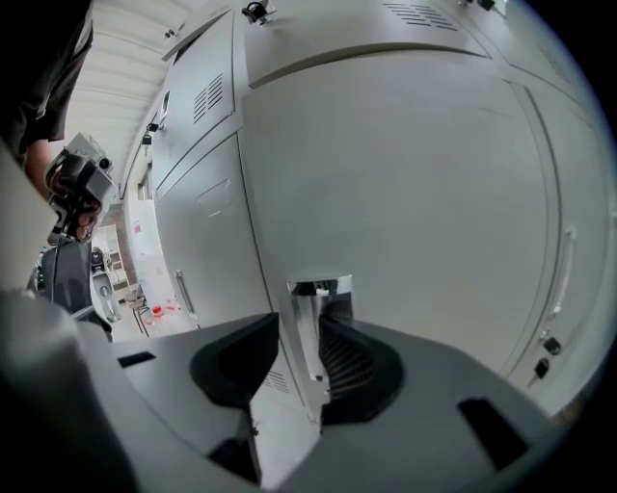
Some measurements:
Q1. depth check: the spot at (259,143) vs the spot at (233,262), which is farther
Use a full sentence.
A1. Between the spot at (259,143) and the spot at (233,262), the more distant from the lens is the spot at (233,262).

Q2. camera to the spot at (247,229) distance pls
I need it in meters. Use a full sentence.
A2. The camera's distance to the spot at (247,229) comes out to 0.136m.

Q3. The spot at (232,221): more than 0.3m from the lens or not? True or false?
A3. False.

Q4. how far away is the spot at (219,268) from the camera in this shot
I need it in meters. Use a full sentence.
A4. The z-distance from the camera to the spot at (219,268) is 0.166m.

